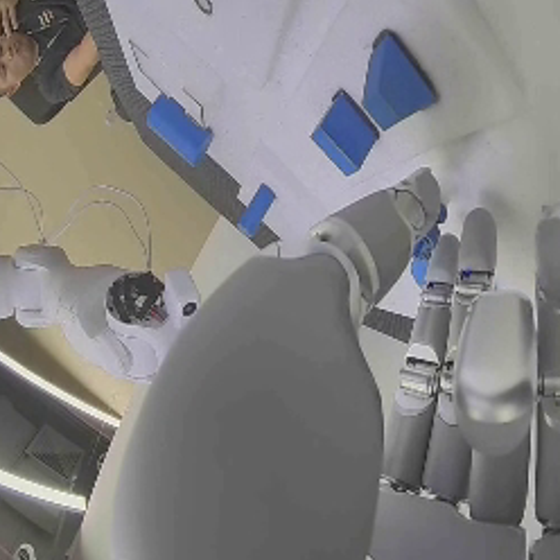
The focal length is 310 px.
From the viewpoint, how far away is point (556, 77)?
0.175ft

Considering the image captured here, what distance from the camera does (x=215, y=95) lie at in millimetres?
198

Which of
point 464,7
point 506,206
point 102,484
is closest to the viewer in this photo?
point 464,7

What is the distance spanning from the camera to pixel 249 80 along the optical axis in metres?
0.16

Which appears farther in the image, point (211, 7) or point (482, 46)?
point (211, 7)

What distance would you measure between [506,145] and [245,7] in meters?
0.11

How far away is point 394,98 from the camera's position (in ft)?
0.26

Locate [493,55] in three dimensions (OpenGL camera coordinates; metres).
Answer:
(0.054, 0.052, -0.062)

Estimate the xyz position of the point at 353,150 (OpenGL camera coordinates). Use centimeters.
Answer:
(2.7, 4.1, -11.5)

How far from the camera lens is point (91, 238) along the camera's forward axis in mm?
1993

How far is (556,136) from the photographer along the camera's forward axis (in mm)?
64

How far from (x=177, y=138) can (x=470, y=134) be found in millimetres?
265

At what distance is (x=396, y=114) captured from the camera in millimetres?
81

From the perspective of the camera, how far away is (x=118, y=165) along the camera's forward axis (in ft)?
6.74

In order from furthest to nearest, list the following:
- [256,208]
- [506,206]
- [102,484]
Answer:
[102,484]
[256,208]
[506,206]

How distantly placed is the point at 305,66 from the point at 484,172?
3.39 inches

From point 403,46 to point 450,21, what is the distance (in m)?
0.02

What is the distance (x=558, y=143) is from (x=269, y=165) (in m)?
0.20

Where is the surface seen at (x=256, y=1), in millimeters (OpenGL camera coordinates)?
(-14, 88, -107)

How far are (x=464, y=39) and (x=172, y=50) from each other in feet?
0.60

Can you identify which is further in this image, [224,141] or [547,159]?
[224,141]

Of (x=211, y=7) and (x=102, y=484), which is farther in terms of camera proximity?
(x=102, y=484)

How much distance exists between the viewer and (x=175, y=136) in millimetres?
284
